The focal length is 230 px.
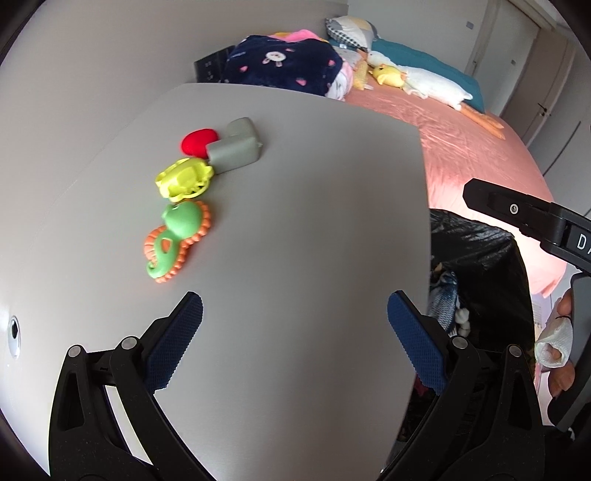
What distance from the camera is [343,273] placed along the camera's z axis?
7.21 inches

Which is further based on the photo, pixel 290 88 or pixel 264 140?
pixel 290 88

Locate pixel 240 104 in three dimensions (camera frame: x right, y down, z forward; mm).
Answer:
(-89, -208, 311)

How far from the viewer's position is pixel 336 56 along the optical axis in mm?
412

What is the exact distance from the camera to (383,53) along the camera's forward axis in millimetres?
1151

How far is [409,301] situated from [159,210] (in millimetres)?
228

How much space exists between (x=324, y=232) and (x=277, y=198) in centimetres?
5.6

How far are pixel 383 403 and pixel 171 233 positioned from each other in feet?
0.704

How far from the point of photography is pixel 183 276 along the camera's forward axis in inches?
6.71

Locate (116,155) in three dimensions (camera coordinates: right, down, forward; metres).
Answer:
(-0.270, -0.120, 0.246)

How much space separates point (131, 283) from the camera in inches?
6.34

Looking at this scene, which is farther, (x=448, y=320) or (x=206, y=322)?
(x=448, y=320)

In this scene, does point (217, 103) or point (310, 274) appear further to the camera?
point (217, 103)

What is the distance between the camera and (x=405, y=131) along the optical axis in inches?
12.08

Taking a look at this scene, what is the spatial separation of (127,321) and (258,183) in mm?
183

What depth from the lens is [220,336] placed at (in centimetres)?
15.0

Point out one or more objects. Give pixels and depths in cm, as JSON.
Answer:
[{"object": "worktop", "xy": [314, 222], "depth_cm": 20.7}]

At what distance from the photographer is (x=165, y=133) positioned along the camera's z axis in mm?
270
